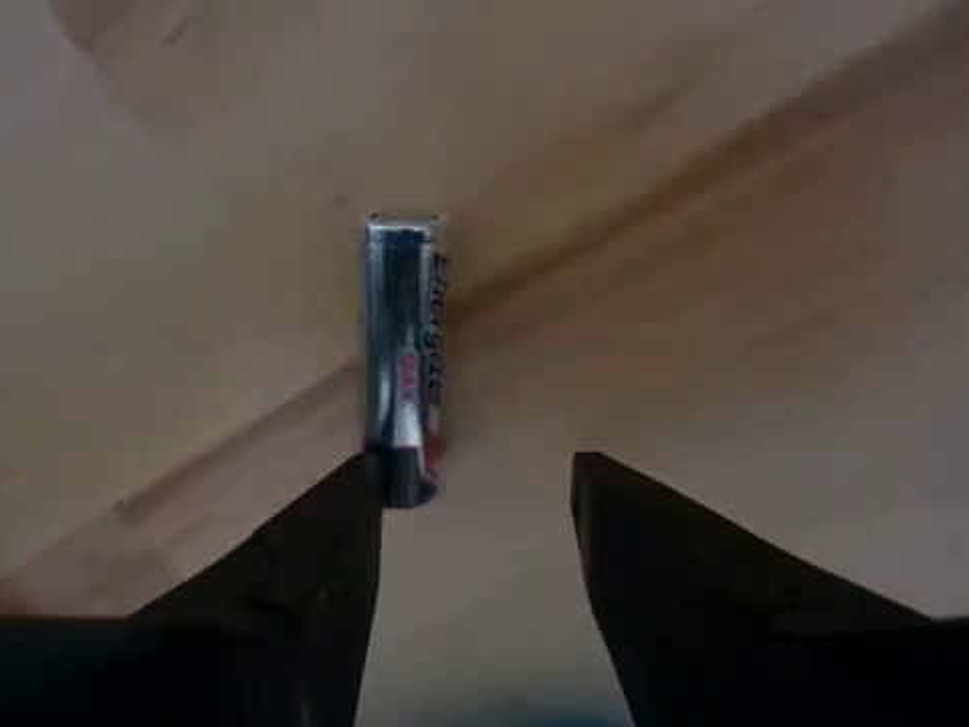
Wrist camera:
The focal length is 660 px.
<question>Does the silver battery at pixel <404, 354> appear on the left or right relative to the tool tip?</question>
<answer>left</answer>
